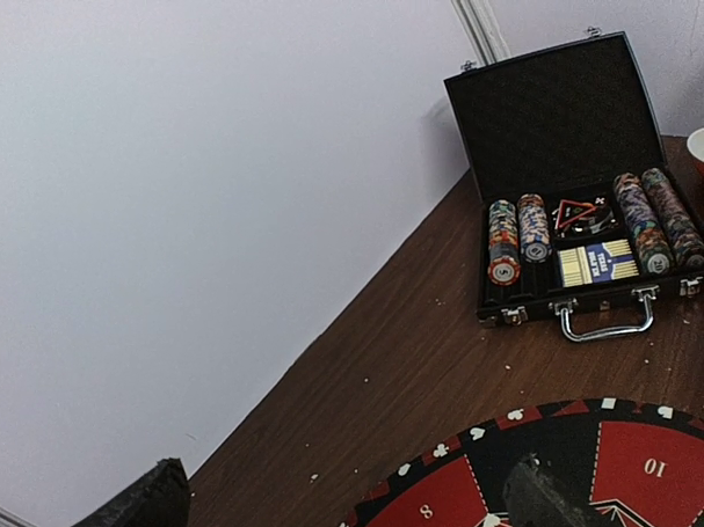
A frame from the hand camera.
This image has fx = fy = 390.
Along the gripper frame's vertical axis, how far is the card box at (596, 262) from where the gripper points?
For the arm to point straight at the card box at (596, 262), its up/down shift in the gripper's frame is 1.8 inches down.
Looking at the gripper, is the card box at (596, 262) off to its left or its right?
The card box at (596, 262) lies to the gripper's right.
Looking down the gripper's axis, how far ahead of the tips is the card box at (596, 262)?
Moving straight along its axis, the tool tip reaches the level of the card box at (596, 262) after 11.9 inches.
